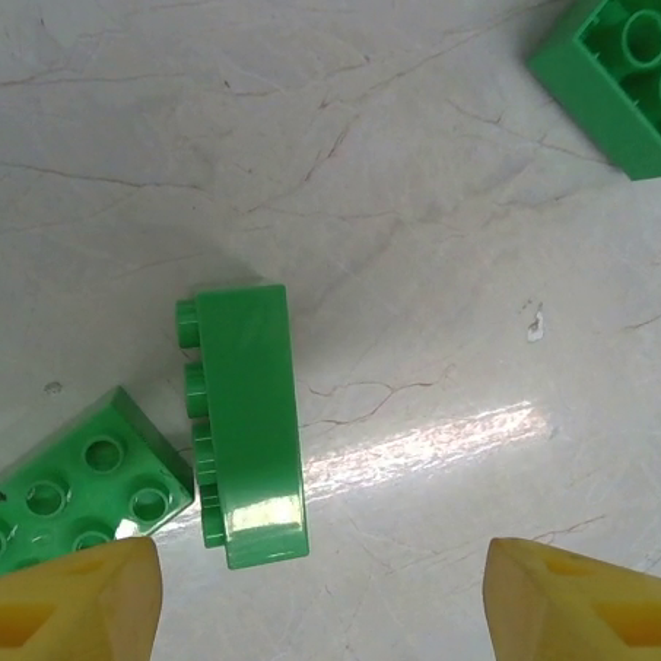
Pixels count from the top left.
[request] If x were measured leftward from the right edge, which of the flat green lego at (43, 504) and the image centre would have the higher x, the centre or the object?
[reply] The object
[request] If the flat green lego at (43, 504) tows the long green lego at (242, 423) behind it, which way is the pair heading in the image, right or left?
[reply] Left
